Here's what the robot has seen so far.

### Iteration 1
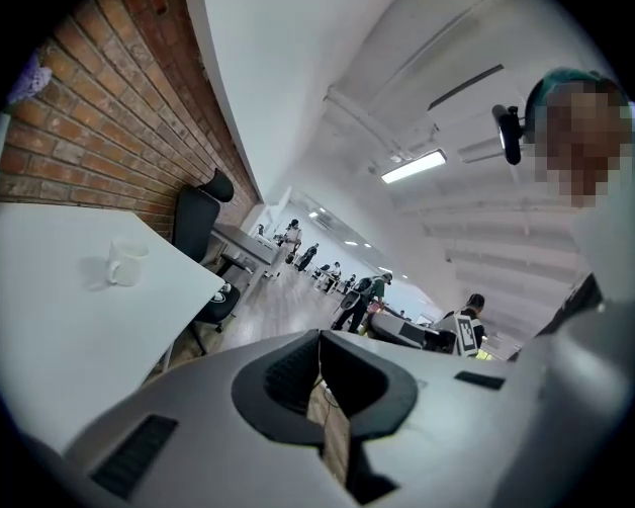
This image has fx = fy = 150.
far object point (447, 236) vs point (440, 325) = point (447, 236)
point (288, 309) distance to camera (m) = 3.0

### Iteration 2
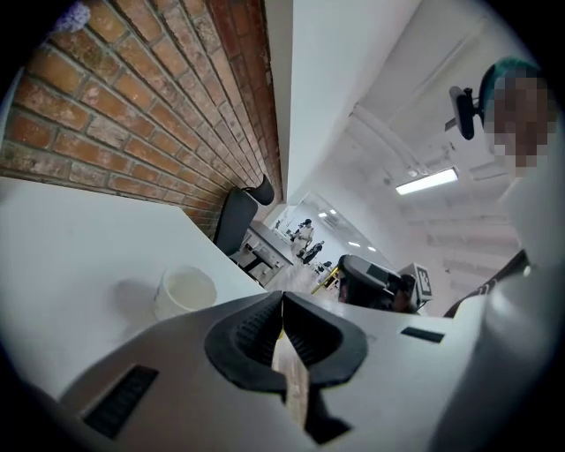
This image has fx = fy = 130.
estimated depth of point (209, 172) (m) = 0.6
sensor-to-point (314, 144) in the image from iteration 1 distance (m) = 3.0
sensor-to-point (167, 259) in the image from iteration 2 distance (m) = 0.3
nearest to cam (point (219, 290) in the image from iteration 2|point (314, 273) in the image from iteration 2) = point (219, 290) in the image from iteration 2
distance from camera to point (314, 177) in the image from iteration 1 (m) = 3.3
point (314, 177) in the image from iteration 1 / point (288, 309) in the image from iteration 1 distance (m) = 2.9
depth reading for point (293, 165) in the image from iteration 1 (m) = 3.0
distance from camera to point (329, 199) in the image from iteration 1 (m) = 3.5
